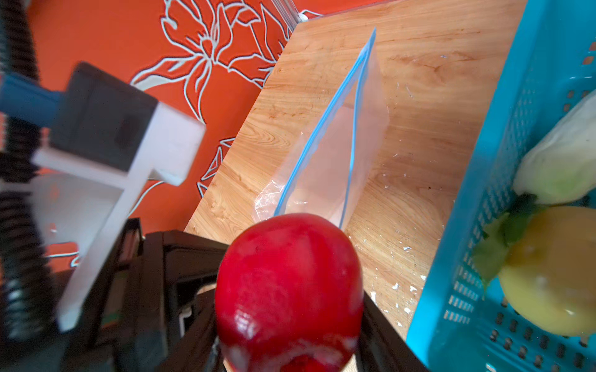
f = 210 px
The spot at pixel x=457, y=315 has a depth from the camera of 17 centimetres.
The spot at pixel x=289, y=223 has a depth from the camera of 8 centimetres.
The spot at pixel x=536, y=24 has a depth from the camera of 17 centimetres.
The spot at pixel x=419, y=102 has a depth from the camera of 31 centimetres.
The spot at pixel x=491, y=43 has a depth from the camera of 29 centimetres.
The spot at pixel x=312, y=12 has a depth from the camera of 60 centimetres.
